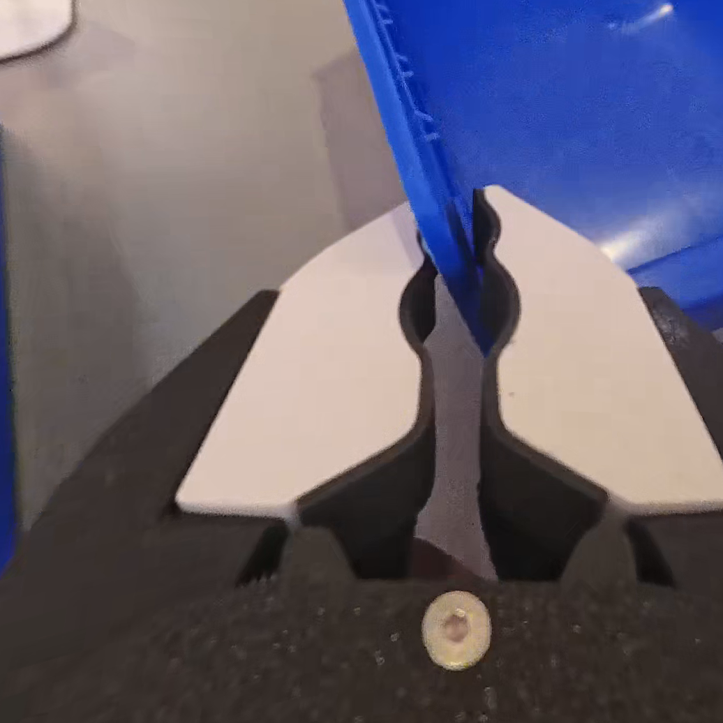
| depth margin the grey worktop at (172, 148) over the point at (366, 655) (centimetres) | 25 |
| range the grey worktop at (172, 148) to the point at (551, 132) (centimetres) | 20 |
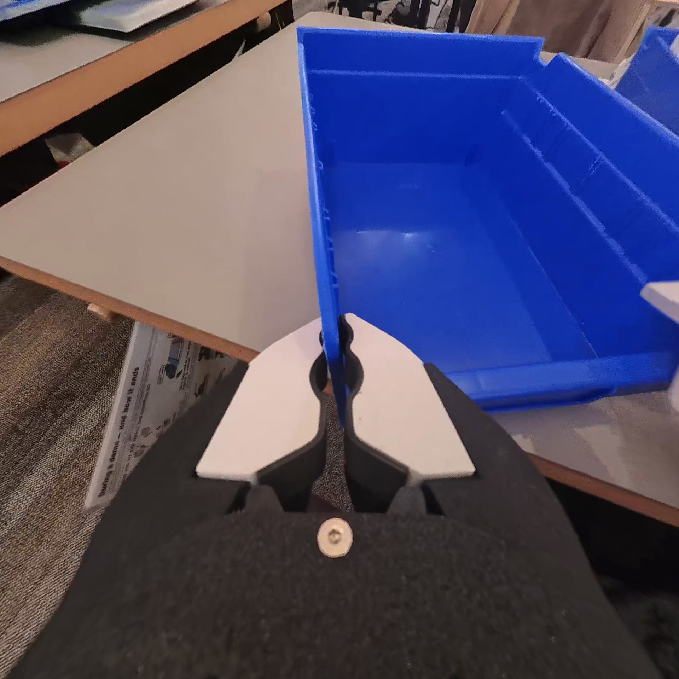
| depth margin the printed sheet at (147, 404) over the point at (667, 344) (centimetres) | 22 |
| range the grey table at (184, 184) to the empty blue bin at (459, 275) (centimetres) | 28 |
